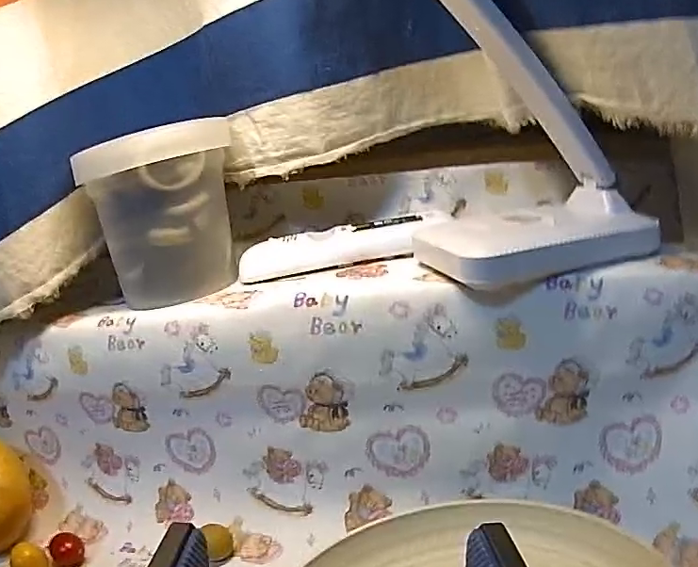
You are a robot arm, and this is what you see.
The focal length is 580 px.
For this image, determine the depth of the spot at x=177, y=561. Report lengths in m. 0.089
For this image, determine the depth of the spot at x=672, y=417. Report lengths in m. 0.276
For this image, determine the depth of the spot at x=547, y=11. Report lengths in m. 0.258
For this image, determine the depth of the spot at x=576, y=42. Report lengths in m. 0.258
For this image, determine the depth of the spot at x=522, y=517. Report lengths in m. 0.283
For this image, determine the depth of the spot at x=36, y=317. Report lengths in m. 0.369
